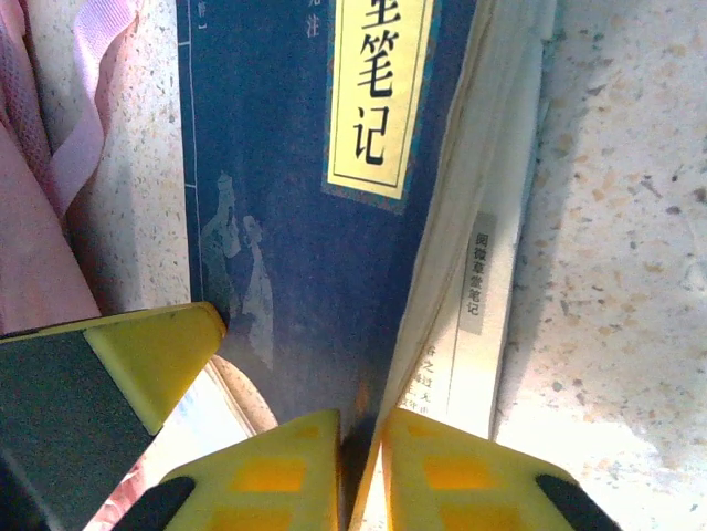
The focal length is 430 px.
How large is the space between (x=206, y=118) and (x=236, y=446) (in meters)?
0.119

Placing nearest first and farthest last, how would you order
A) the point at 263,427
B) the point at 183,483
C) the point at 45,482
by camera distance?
the point at 183,483 < the point at 45,482 < the point at 263,427

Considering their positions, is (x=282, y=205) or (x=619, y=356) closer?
(x=619, y=356)

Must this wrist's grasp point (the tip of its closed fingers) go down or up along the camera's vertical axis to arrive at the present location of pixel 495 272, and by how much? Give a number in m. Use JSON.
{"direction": "up", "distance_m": 0.034}

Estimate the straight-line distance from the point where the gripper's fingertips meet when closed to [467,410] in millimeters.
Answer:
37

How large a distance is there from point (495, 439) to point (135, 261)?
0.195 meters

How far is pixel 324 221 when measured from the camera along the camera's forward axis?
0.112m

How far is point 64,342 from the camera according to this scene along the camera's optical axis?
0.110 meters

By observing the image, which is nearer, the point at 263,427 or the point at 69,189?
the point at 263,427

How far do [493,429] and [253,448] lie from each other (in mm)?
67

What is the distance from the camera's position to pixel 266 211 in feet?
0.436

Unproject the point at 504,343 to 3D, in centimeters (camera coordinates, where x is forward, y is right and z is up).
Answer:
(10.6, 3.7, -1.8)

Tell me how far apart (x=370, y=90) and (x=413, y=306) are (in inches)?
1.83

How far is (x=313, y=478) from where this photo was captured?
0.209ft

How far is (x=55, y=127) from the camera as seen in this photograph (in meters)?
0.256

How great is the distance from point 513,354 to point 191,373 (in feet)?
0.321

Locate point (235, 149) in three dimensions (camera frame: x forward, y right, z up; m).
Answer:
(0.141, -0.039, 0.039)

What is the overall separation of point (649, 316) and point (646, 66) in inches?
1.86

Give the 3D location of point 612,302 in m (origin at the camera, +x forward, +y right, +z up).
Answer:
(0.089, 0.053, -0.007)

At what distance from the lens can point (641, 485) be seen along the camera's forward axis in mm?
92

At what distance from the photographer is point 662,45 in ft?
0.249

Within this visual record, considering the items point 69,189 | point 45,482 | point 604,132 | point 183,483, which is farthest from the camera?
point 69,189

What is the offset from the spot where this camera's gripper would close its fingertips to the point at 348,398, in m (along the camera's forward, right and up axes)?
(0.024, -0.003, 0.000)

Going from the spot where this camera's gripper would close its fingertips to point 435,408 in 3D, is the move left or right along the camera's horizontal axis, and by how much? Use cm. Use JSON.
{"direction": "right", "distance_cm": 2.1}

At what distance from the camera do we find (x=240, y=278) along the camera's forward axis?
0.502 ft

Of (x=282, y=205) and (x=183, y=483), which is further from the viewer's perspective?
(x=282, y=205)

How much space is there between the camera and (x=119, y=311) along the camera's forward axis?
0.822ft
